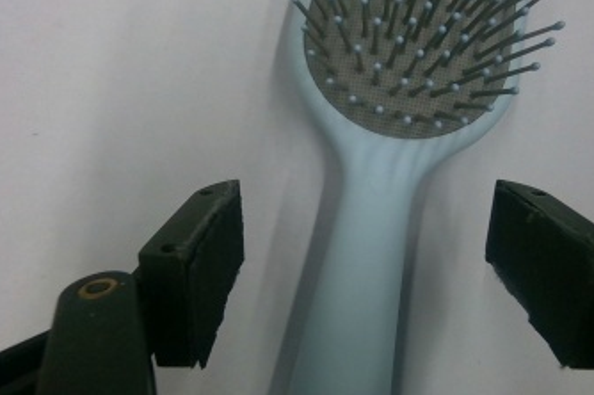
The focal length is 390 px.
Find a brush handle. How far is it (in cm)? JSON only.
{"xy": [344, 360], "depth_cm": 9.8}
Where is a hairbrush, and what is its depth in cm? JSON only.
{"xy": [409, 38], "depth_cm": 8.9}
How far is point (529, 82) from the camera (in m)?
0.133
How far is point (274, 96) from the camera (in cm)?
13.1
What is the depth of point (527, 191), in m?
0.087
